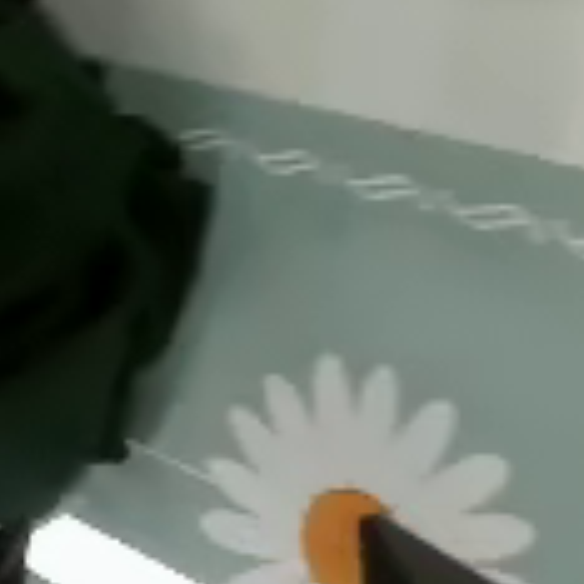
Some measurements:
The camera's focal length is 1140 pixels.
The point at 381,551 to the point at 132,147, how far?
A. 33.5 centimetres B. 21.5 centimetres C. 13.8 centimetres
B.

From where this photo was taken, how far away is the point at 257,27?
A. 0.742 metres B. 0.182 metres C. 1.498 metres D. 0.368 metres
D.

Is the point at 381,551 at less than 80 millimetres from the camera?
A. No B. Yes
A.

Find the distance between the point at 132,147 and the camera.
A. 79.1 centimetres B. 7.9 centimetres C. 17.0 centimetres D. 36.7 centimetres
D.

